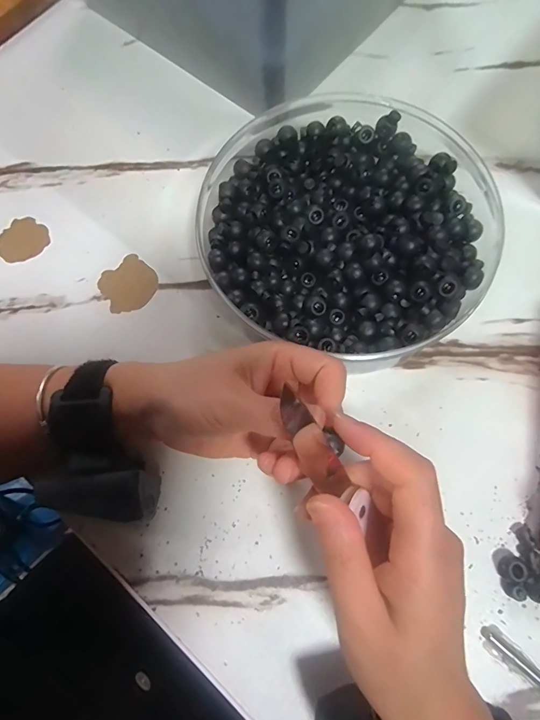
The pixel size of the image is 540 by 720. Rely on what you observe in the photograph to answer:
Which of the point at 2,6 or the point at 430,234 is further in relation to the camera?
the point at 2,6

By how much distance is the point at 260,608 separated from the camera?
254 mm

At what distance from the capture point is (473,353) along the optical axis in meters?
0.30

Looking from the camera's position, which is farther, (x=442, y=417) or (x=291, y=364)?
(x=442, y=417)

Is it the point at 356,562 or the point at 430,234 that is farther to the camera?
the point at 430,234

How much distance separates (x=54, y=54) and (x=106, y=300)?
0.904 ft

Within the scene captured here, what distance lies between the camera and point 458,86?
1.193 ft

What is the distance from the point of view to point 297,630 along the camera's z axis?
9.81 inches

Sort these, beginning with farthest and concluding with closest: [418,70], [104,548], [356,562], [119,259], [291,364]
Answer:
1. [418,70]
2. [119,259]
3. [104,548]
4. [291,364]
5. [356,562]

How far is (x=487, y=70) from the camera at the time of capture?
36.6 centimetres

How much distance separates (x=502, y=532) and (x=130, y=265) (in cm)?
32.9

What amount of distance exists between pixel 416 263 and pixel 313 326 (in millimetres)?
78

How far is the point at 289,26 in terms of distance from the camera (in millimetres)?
278

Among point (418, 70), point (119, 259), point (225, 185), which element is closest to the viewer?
point (225, 185)

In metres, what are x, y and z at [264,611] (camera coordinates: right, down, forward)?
(-0.004, 0.157, 0.253)

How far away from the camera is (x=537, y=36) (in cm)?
37.6

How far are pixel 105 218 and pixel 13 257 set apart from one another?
3.13 inches

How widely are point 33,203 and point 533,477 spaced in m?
0.44

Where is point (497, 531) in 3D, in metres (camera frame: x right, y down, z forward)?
(0.147, 0.111, 0.262)

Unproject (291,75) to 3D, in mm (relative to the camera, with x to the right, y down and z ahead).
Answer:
(17, -228, 324)

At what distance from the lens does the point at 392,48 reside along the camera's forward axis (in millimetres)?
373

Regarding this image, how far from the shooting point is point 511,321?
0.989 feet

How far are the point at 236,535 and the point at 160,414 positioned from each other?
0.10m
